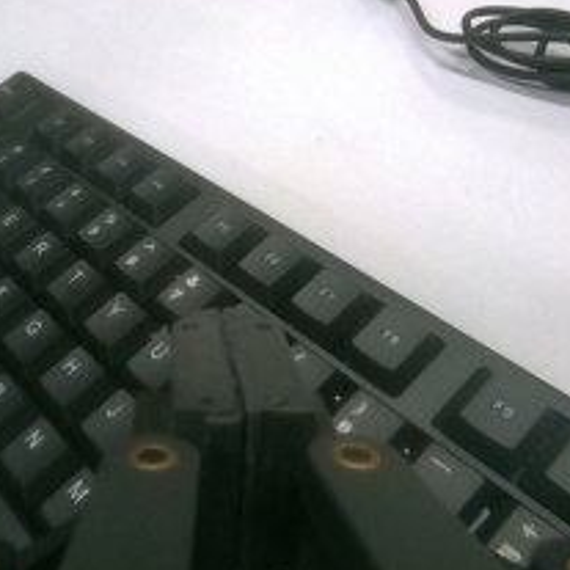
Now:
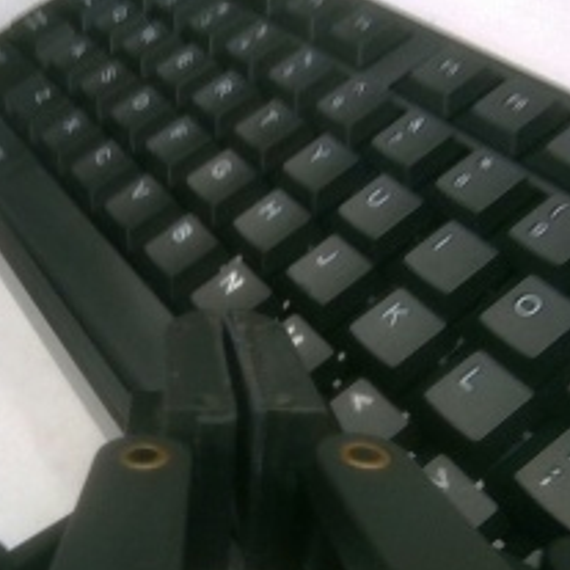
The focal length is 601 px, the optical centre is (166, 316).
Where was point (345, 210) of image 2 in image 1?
[132, 364]
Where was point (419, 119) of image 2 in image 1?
[196, 276]
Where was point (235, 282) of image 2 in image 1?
[37, 438]
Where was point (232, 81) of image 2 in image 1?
[48, 240]
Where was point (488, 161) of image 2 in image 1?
[252, 310]
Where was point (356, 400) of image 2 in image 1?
hidden
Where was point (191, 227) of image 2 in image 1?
[4, 385]
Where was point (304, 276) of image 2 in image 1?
[94, 429]
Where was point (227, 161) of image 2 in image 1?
[39, 319]
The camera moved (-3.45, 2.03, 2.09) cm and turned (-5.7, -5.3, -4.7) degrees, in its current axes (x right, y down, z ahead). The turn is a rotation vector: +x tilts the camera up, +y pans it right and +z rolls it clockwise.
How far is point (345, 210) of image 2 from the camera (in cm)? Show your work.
Match in image 1: (132, 364)
Lens distortion: small
Corrected for the turn = (132, 364) rotated by (5.7, 5.3, 4.7) degrees = (186, 303)
Disparity in x = 186 − 345 = -159 px
Pixels from centre = 186 − 166 = 20 px
Depth = (focal length × move right − pixels from centre × move ahead) / disparity = (601 × (-3.45) − 20 × 2.09) / (-159) = (-2073.45 − 41.8) / (-159) = -2115.25 / (-159) = 13.3 cm
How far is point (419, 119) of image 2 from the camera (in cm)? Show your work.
Match in image 1: (196, 276)
Lens distortion: small
Corrected for the turn = (196, 276) rotated by (5.7, 5.3, 4.7) degrees = (259, 220)
Disparity in x = 259 − 419 = -160 px
Pixels from centre = 259 − 166 = 93 px
Depth = (focal length × move right − pixels from centre × move ahead) / disparity = (601 × (-3.45) − 93 × 2.09) / (-160) = (-2073.45 − 194.37) / (-160) = -2267.82 / (-160) = 14.2 cm
